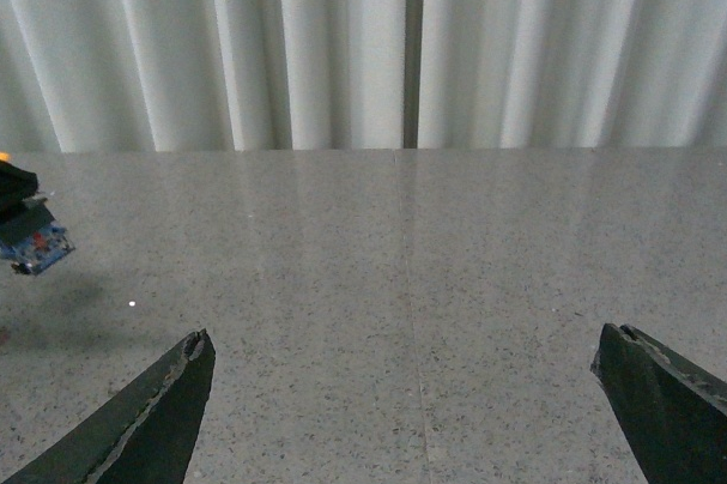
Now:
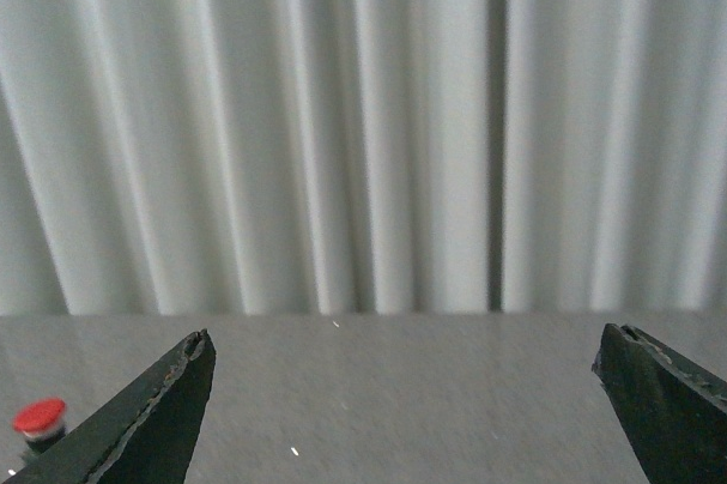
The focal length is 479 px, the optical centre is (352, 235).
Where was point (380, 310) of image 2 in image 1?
[295, 146]
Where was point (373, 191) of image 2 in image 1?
[286, 13]
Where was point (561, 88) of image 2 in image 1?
out of view
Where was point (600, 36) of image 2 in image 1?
out of view
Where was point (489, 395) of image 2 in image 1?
[393, 206]
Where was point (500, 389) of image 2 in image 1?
[404, 202]
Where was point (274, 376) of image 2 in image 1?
[182, 197]
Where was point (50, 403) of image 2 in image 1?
out of view
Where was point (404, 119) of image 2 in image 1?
out of view
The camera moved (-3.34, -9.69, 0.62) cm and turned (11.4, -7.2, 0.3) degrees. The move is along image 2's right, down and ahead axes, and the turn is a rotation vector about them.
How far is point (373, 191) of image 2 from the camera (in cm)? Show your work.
Same point in image 1: (286, 13)
Lens distortion: small
With the camera's turn undone = (286, 13) rotated by (-11.4, 7.2, -0.3) degrees = (348, 122)
Parallax in y = 122 - 191 = -69 px
Pixels from centre = 122 - 235 = -113 px
Depth = (focal length × move down - pixels from centre × move ahead) / parallax = (479 × (-9.69) - (-113) × 0.62) / (-69) = (-4641.51 - (-70.06)) / (-69) = -4571.45 / (-69) = 66.3 cm
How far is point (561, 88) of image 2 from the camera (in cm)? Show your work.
Same point in image 1: out of view, so can't triangulate
Estimated depth ≈ 58.8 cm
